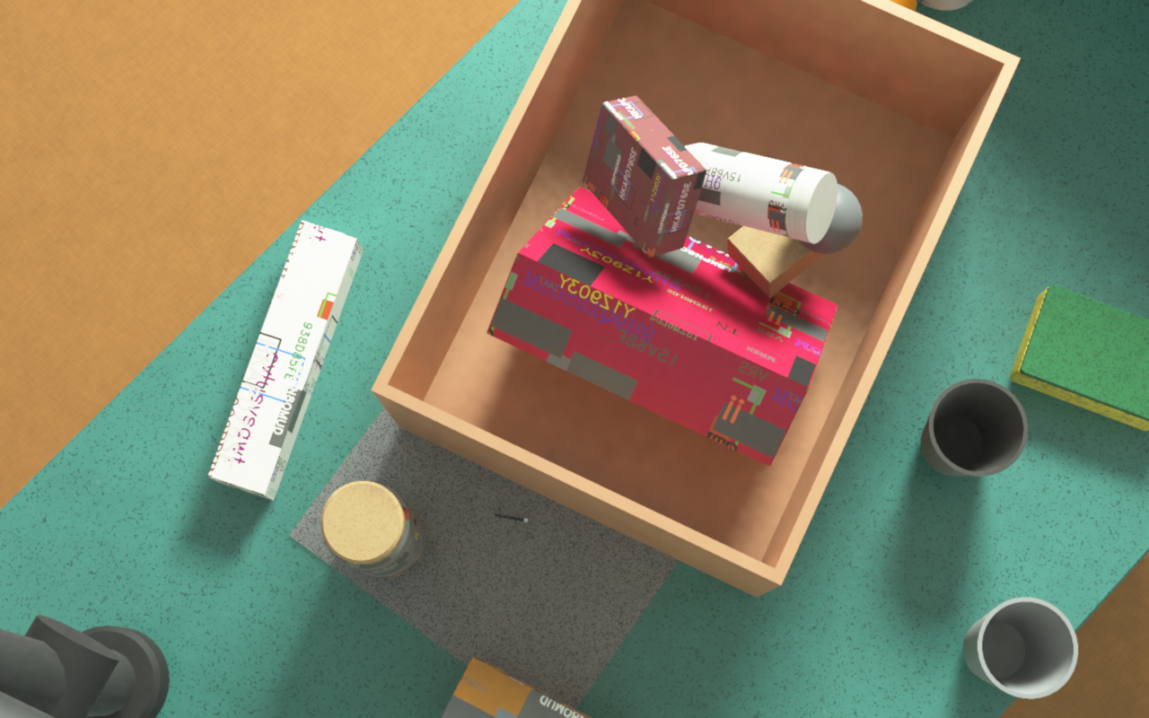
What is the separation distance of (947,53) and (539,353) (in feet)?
1.17

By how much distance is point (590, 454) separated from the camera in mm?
1302

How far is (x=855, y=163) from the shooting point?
134.2cm

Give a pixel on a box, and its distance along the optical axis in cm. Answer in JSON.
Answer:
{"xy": [664, 327], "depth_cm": 114.7}

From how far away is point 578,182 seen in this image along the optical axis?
1.34 meters

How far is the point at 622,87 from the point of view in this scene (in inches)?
53.36

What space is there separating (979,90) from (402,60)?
1.09 meters

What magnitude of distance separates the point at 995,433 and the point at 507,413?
0.37 meters

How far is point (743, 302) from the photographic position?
4.005 ft

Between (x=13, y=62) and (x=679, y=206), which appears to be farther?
(x=13, y=62)

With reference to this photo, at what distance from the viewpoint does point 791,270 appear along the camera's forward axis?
4.031ft

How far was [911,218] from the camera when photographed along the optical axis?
1334 millimetres

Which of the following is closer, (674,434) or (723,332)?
(723,332)

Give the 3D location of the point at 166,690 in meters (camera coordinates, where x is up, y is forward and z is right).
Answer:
(-0.245, 1.268, -0.302)

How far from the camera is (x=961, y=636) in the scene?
4.196 ft

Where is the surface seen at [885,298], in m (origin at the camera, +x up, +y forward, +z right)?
(0.045, 1.275, 0.231)

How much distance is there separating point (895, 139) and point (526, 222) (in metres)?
0.30

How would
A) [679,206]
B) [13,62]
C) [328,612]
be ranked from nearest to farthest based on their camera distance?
1. [679,206]
2. [328,612]
3. [13,62]
